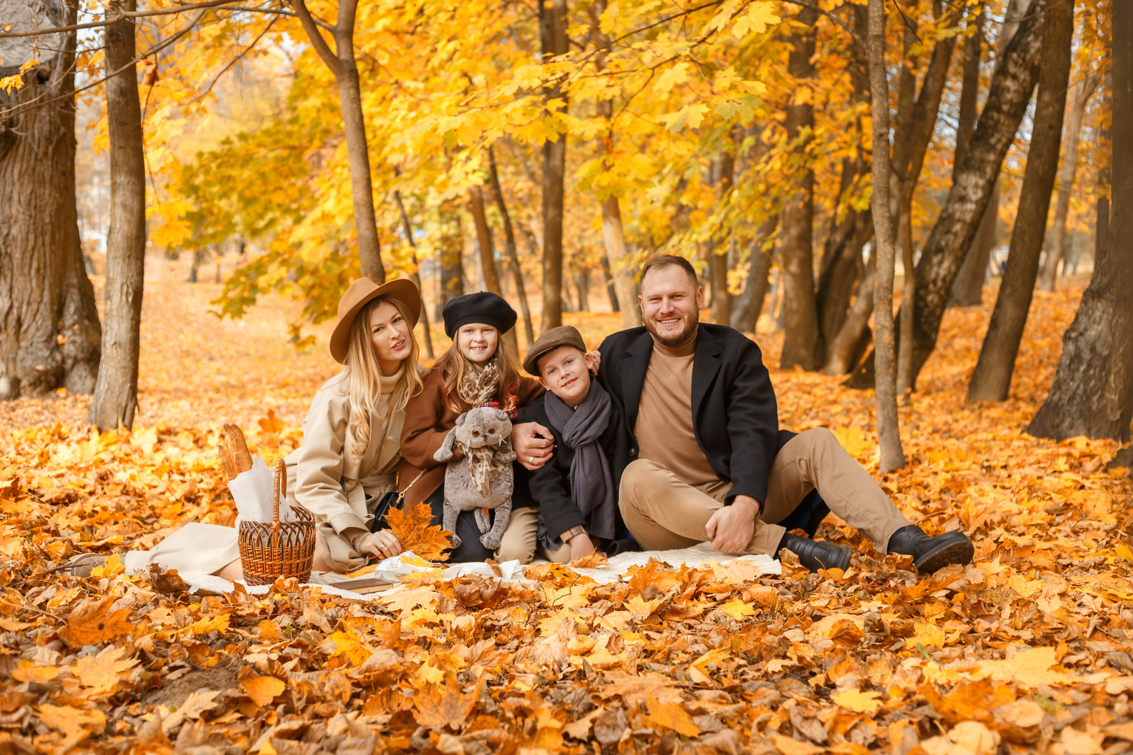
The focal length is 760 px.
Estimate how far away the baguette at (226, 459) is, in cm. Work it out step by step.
Edges: (219, 438), (233, 479)
Actual span ≈ 19.2 cm
Span in the image = √((233 − 219)² + (479 − 438)²) = 43 px
Depth = focal length × actual span / span in the image = 760 × 19.2 / 43 = 339.3 cm
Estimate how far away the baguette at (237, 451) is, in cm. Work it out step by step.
Edges: (228, 423), (245, 471)
Actual span ≈ 22.3 cm
Span in the image = √((245 − 228)² + (471 − 423)²) = 51 px
Depth = focal length × actual span / span in the image = 760 × 22.3 / 51 = 332.3 cm
